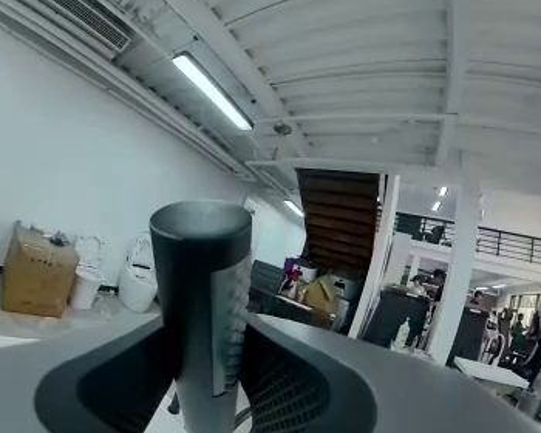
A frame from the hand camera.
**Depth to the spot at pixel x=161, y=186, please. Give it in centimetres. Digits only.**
320.2

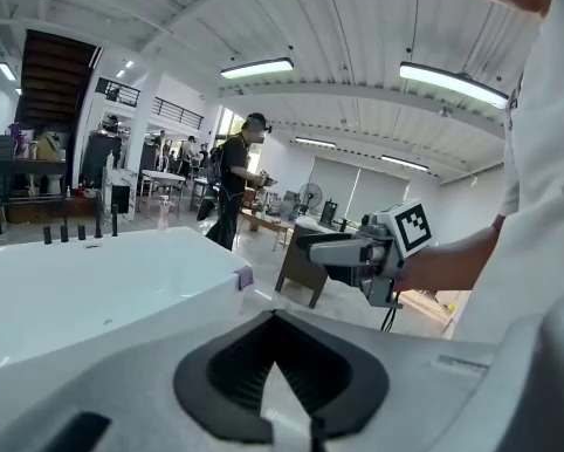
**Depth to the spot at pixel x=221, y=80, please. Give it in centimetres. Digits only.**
288.3

